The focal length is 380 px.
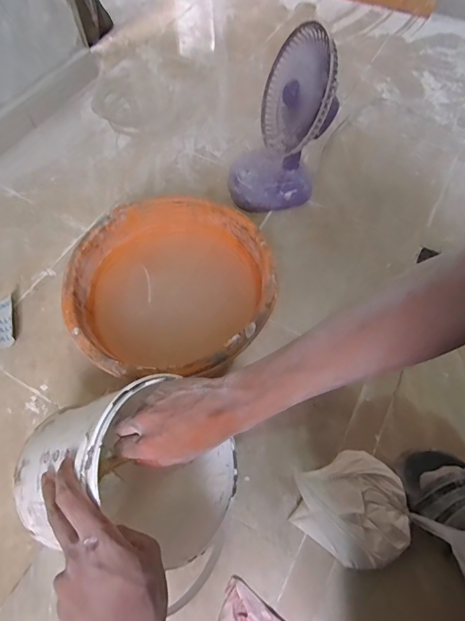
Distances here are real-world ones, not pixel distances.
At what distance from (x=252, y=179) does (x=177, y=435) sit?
1.926ft

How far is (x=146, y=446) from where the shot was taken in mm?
344

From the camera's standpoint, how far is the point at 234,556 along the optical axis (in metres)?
0.505

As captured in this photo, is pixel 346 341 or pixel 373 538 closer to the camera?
pixel 346 341

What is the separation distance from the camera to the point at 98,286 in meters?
0.560

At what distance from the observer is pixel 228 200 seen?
0.789 meters

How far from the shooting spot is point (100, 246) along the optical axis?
537 mm

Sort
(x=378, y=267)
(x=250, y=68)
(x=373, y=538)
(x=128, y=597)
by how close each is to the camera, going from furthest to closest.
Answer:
1. (x=250, y=68)
2. (x=378, y=267)
3. (x=373, y=538)
4. (x=128, y=597)

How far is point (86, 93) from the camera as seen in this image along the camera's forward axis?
94.3 centimetres

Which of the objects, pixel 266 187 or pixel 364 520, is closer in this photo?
pixel 364 520

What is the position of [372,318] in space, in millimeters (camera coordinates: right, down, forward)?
(110, 6, 298)

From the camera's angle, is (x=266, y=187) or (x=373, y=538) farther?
(x=266, y=187)

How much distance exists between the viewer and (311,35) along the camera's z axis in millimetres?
593

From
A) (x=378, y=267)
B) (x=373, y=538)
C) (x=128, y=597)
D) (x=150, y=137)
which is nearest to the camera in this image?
(x=128, y=597)

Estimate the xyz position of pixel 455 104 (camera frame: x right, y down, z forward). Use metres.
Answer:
(0.548, -0.505, 0.934)

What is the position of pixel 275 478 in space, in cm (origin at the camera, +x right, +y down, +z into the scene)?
(6.2, 24.5, 55.4)

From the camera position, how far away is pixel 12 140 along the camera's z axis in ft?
2.789

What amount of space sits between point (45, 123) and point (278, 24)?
2.434ft

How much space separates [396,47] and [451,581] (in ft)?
4.012

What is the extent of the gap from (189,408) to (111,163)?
68.7cm

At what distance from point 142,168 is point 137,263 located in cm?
36.3

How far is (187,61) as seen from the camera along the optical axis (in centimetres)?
101.1

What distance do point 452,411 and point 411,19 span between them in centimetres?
113.7
